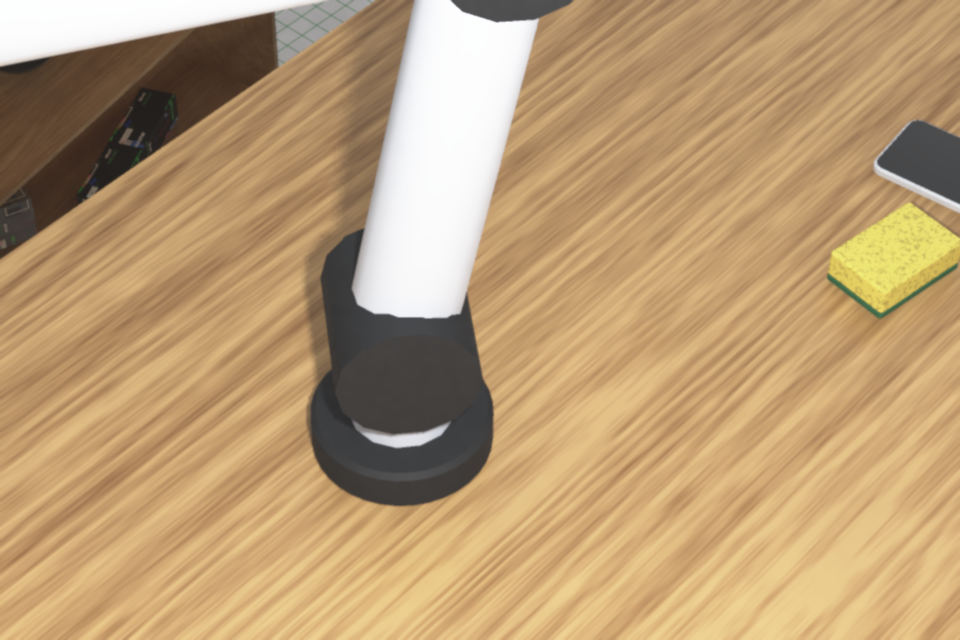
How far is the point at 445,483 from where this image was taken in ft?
5.342

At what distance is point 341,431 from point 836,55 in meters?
0.600

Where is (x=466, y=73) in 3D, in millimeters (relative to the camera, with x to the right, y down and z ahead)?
(-8, -146, 1391)

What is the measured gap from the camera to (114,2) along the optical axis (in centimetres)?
134.3

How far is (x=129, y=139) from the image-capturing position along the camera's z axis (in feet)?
9.507

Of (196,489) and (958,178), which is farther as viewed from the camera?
(958,178)

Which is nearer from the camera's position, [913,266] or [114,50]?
[913,266]

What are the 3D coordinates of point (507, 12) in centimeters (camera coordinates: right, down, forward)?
(1.6, -17.5, 133.9)

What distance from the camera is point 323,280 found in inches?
63.61

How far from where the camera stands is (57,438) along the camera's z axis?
1.678 metres

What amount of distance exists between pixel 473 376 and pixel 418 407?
0.148 ft

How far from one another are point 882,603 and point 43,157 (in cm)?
132.0

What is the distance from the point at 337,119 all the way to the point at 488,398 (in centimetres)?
35.5

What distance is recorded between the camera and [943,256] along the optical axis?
1.774m

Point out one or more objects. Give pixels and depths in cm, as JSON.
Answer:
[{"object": "sponge", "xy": [894, 260], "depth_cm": 176.6}]

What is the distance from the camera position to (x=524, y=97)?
76.17 inches

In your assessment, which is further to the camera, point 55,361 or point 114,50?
point 114,50

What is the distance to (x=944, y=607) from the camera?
1.583 m
